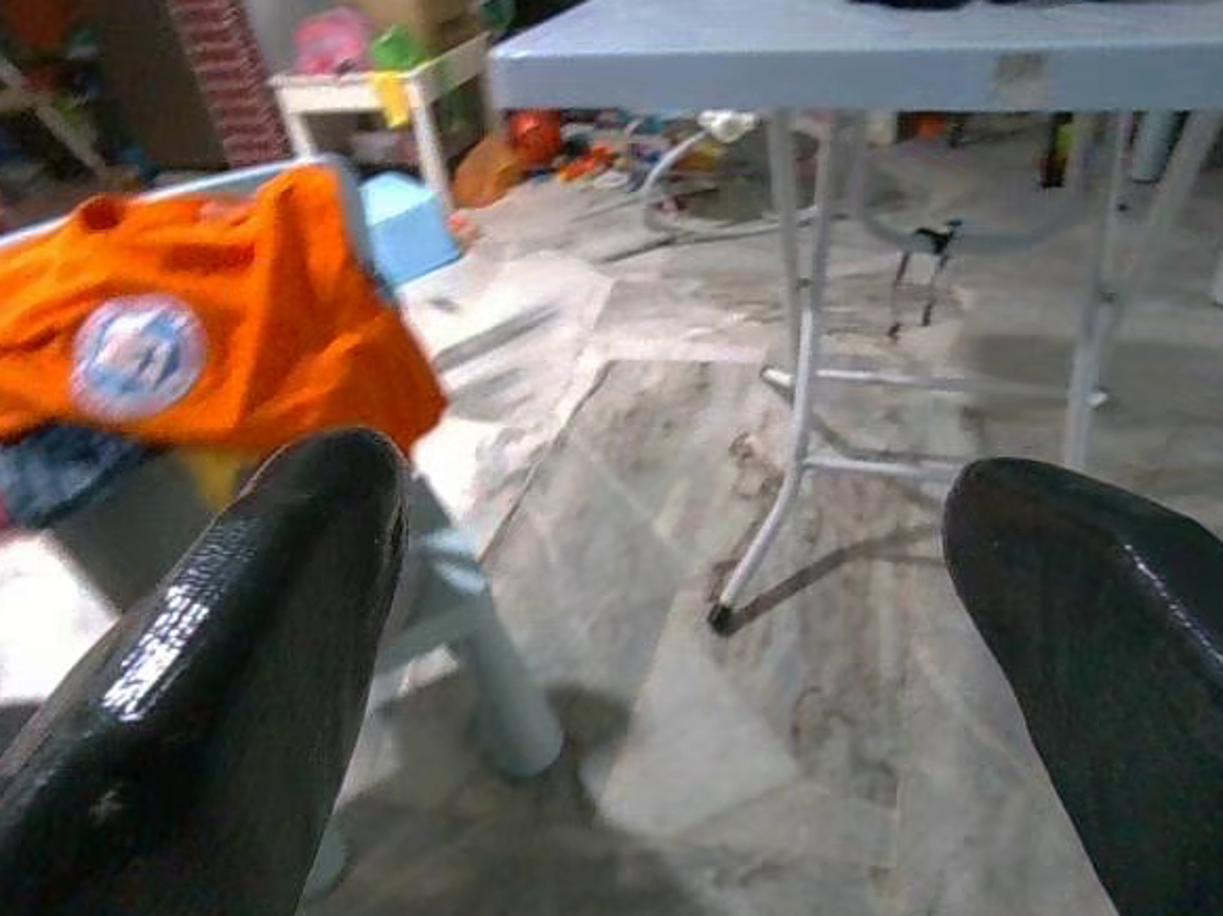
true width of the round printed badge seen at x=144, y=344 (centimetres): 7.9
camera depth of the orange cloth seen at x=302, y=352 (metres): 0.560
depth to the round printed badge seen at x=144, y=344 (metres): 0.528
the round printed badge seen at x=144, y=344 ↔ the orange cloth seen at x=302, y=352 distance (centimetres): 9.1
